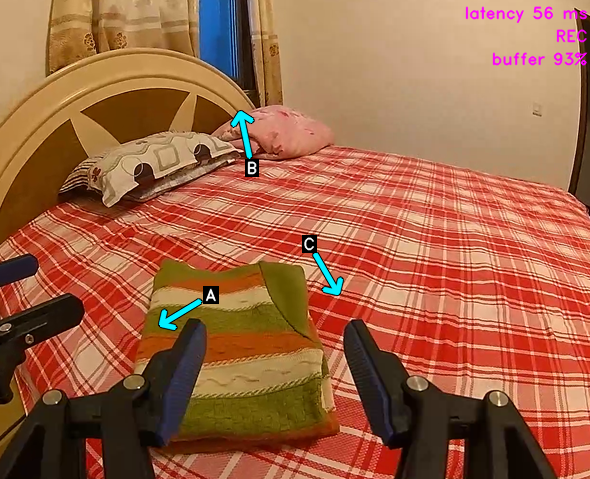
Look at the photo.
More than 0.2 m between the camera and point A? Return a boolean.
true
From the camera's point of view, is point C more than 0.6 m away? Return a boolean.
false
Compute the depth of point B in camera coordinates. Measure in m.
1.602 m
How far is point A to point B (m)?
1.557 m
